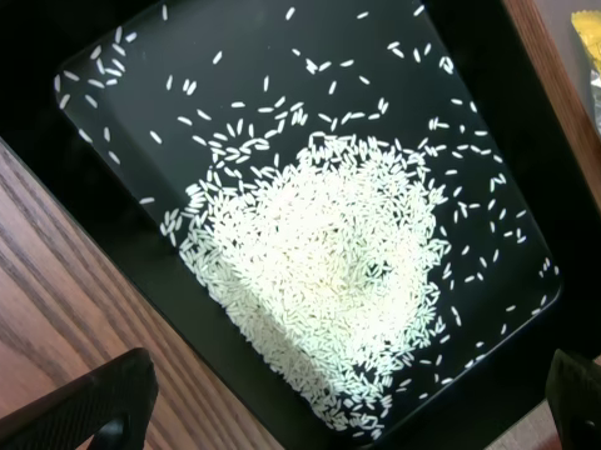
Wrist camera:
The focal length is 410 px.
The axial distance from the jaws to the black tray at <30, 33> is 90 millimetres.
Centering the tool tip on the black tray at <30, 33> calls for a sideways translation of 116 millimetres left.
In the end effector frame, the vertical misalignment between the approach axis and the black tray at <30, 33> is 71 millimetres up.
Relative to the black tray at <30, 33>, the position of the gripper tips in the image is lower.
